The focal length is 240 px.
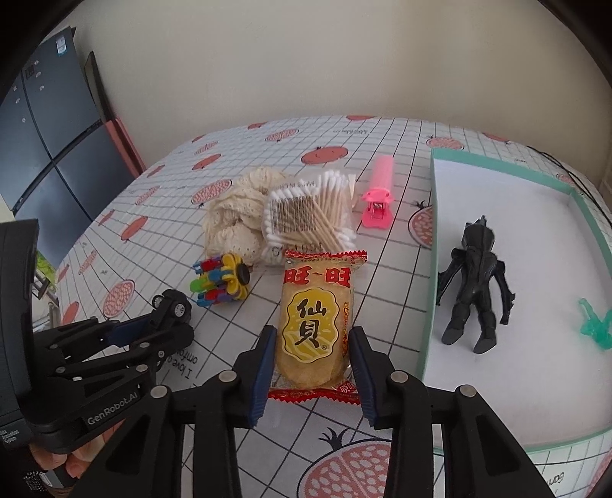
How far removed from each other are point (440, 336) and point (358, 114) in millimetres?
526

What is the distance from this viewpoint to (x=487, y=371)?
0.103 meters

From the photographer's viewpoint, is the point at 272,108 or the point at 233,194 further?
the point at 272,108

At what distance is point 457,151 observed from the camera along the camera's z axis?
0.209 meters

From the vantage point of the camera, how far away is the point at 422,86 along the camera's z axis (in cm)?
33.6

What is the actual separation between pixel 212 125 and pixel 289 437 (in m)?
0.898

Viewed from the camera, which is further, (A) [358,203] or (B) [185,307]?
(A) [358,203]

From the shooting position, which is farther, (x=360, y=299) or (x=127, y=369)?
(x=360, y=299)

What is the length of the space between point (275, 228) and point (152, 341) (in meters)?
0.120

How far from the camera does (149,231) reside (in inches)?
12.02

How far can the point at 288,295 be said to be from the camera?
0.403 ft

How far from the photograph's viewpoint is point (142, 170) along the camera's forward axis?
118.4cm

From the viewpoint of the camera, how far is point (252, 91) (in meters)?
0.518

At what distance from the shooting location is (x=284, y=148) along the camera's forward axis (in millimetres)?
367

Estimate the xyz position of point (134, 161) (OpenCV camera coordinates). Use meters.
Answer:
(-1.152, -0.712, 1.106)

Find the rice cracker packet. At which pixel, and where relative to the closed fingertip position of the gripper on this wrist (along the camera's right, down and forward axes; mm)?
[316,322], offset (2, -12, -18)

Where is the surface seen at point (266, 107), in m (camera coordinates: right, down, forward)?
(-0.125, -0.461, 0.545)

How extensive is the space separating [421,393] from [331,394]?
46mm
